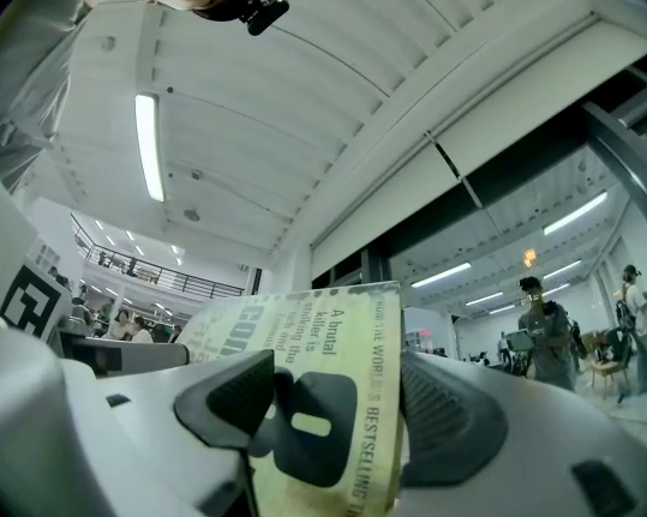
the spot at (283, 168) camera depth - 163 centimetres
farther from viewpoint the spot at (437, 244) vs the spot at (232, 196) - the spot at (437, 244)
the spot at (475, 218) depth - 209 centimetres
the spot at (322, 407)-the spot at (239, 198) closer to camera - the spot at (322, 407)
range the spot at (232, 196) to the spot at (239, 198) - 8 centimetres
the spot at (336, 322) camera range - 12 centimetres
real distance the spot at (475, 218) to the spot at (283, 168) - 262 centimetres
